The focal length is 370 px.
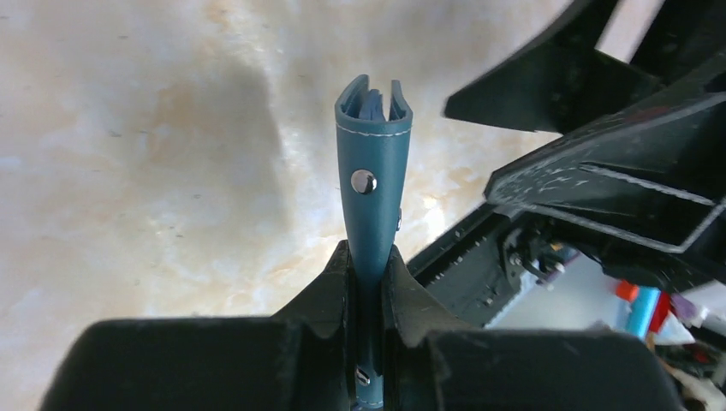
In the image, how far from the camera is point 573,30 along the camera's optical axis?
196mm

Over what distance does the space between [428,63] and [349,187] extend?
187mm

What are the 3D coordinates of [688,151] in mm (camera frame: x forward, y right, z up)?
(136, 119, 20)

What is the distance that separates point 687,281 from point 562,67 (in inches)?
9.17

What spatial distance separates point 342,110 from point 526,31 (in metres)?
0.282

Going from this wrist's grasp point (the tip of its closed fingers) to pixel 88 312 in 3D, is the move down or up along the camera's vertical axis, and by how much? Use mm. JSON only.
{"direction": "down", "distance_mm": 33}

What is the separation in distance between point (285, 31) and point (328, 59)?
1.13 inches

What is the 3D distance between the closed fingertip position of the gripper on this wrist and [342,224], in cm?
10.7

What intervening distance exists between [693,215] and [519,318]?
359 mm

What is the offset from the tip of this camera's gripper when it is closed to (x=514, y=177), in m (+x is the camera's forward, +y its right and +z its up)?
(-0.005, 0.057, 0.030)

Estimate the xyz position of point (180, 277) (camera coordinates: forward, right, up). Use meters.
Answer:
(0.200, -0.103, -0.039)

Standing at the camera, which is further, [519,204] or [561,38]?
[561,38]

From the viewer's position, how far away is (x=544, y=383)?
30 mm

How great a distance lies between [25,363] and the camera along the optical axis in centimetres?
16.9

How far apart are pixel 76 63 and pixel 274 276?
5.77 inches

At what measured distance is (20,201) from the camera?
0.493 ft

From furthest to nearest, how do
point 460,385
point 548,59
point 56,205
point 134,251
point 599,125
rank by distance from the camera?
point 548,59, point 134,251, point 56,205, point 599,125, point 460,385

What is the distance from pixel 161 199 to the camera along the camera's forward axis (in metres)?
0.182

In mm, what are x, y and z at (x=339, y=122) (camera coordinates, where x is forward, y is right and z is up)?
(92, -7, 21)

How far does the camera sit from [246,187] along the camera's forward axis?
20.6cm

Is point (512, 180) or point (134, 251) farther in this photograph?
point (134, 251)

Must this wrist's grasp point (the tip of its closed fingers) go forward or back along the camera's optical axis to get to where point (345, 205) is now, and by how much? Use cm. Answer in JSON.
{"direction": "back", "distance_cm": 4.6}

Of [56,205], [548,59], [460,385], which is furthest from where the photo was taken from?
[548,59]

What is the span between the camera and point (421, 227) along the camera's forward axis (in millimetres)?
305

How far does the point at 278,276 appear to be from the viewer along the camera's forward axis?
23.7 centimetres

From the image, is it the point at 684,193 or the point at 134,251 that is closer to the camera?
the point at 684,193

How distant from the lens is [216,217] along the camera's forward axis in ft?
0.659
